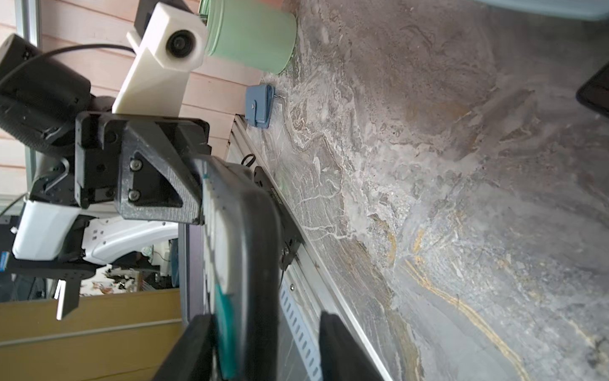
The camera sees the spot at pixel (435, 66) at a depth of 0.270 metres.
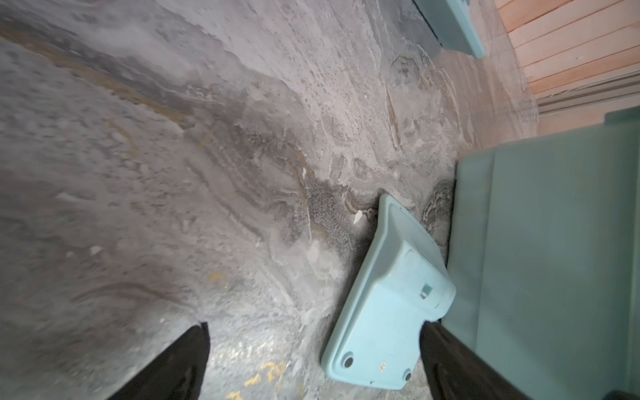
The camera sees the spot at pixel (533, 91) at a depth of 0.564 metres.
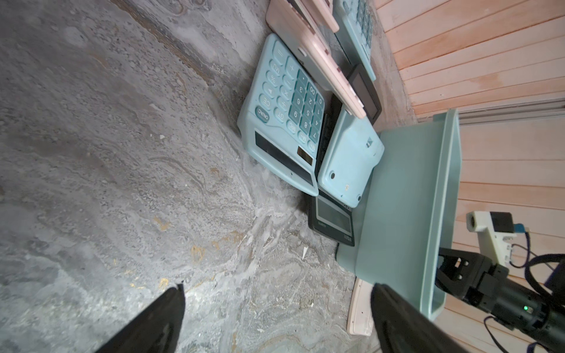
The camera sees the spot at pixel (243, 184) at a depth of 0.214 metres.
